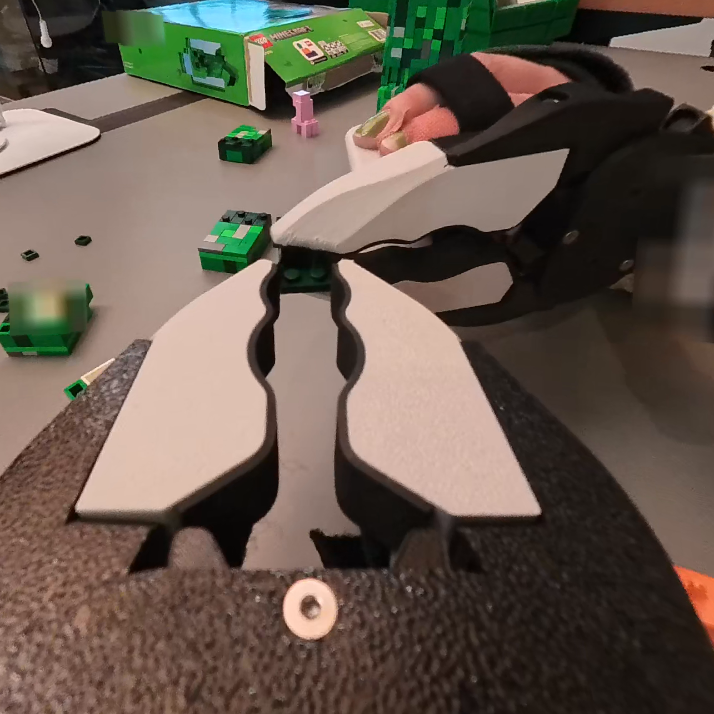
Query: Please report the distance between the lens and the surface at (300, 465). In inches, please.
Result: 7.4 inches
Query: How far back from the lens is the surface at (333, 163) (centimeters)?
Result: 38.6 centimeters
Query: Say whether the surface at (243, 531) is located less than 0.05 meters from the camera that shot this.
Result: no
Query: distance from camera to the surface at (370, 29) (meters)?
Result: 0.530 meters
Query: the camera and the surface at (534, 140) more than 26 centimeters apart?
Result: no
